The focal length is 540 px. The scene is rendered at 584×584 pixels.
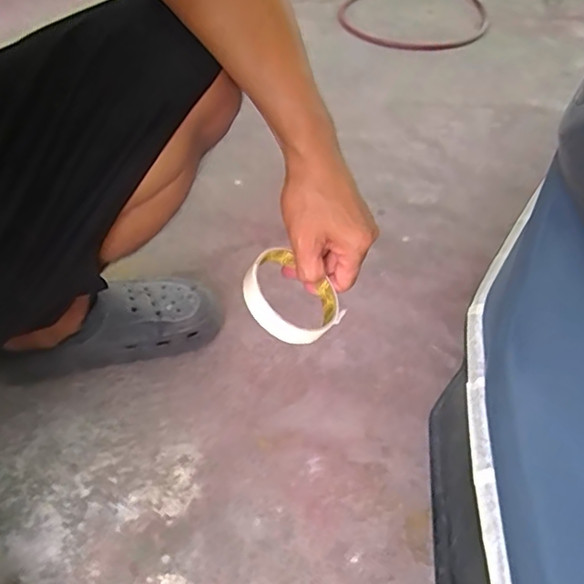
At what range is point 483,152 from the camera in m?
1.005

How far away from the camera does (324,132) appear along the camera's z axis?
427 millimetres

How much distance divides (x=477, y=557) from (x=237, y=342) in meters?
0.417

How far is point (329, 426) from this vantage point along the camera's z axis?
621mm

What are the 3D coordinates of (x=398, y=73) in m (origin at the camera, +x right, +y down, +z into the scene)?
(0.245, -0.502, 1.241)

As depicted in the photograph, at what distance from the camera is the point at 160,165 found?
17.09 inches

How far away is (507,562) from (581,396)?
117mm

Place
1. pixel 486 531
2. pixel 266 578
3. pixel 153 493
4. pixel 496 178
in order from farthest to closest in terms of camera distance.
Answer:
pixel 496 178 → pixel 153 493 → pixel 266 578 → pixel 486 531

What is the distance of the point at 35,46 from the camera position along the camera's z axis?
15.73 inches

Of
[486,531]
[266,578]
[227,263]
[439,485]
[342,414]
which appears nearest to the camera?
[486,531]

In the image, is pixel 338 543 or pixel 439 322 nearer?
pixel 338 543

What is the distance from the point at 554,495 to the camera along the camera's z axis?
1.110 feet

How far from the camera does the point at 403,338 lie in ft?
2.334

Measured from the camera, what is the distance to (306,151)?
0.422m

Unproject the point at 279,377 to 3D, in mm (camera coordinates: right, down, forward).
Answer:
(-16, 107, 665)

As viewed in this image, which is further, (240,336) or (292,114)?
(240,336)

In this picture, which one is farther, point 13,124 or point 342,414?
point 342,414

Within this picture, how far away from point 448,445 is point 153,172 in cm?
32.0

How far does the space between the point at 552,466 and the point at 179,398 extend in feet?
1.393

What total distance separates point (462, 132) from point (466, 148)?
55 mm

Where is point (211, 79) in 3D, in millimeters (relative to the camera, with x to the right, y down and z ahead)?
(-60, -158, 402)

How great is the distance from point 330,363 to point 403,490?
0.585ft

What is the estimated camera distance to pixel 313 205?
0.430 meters
